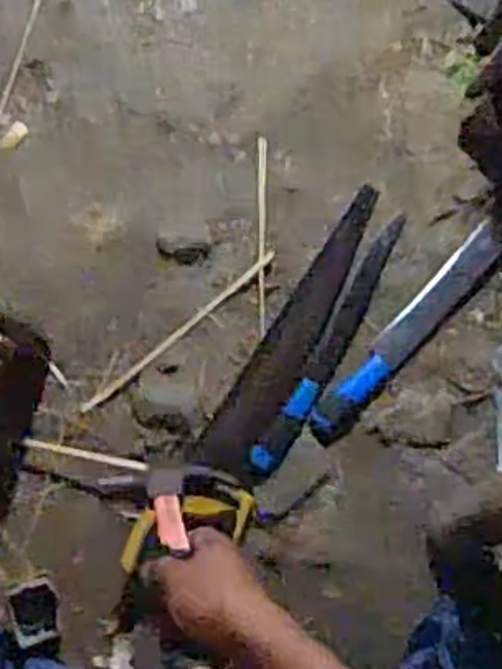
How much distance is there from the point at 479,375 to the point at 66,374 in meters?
0.56

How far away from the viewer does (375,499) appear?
1.25m

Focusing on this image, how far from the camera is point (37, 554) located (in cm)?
125.3

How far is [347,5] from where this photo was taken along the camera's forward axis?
1326mm

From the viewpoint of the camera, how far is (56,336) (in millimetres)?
1274

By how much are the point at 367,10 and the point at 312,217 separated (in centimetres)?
30.7

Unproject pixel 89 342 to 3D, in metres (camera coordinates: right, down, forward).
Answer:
(-0.222, 0.012, 1.280)

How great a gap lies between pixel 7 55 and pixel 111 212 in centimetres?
25.9

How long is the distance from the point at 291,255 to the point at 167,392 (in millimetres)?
254

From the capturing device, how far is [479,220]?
4.246 feet

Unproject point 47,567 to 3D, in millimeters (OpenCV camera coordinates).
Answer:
(-277, 316, 1250)

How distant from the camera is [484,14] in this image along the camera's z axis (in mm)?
1336

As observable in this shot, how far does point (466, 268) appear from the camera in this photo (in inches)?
50.04

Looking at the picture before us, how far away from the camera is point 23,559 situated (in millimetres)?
1253

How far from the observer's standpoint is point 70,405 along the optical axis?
127.0 centimetres

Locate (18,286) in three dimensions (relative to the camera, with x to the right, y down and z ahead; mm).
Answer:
(-317, -65, 1271)

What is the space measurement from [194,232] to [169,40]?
0.27 m

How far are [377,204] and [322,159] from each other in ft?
0.34
